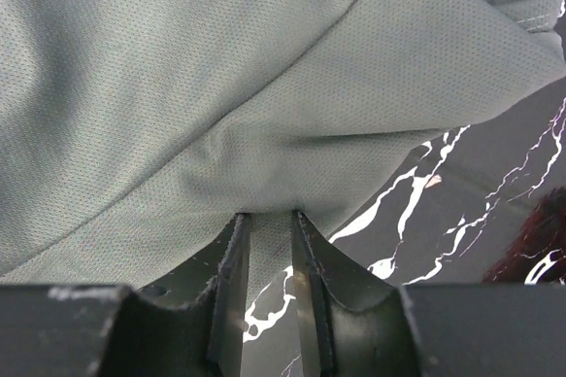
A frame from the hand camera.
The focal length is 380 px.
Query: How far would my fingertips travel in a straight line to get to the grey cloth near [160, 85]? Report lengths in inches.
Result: 2.5
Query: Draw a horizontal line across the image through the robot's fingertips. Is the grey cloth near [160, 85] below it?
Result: no
